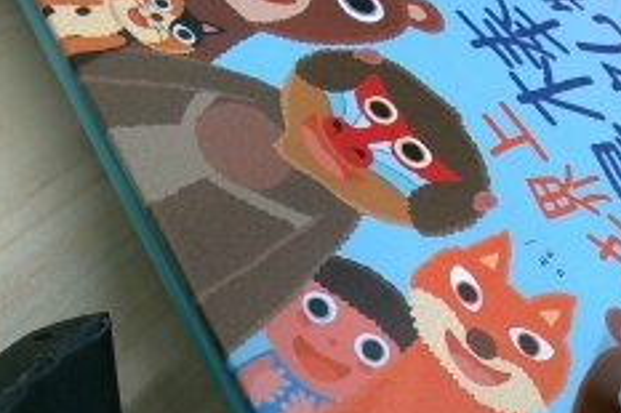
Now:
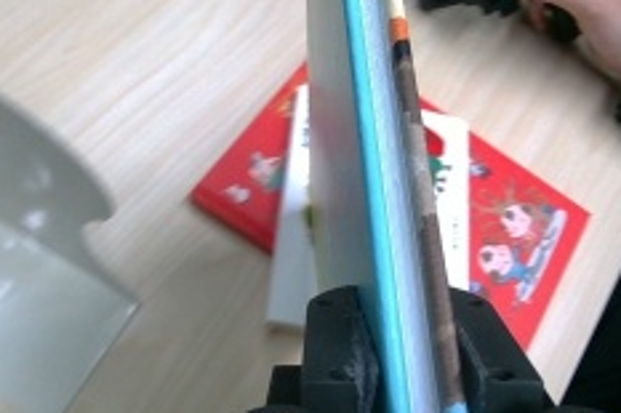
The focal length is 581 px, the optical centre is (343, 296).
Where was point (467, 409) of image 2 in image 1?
moved
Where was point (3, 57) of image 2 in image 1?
out of view
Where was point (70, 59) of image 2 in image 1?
out of view
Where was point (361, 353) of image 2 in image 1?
on the gripper
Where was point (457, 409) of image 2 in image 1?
moved
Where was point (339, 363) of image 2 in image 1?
on the gripper
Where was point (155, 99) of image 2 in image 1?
out of view
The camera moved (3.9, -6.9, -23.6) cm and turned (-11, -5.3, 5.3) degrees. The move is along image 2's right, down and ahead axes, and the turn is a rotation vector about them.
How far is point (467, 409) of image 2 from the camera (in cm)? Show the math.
Match in image 1: it moved, so can't triangulate
Estimated depth ≈ 8.0 cm
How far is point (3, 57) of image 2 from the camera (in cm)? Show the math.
Match in image 1: out of view, so can't triangulate
Estimated depth ≈ 38.4 cm
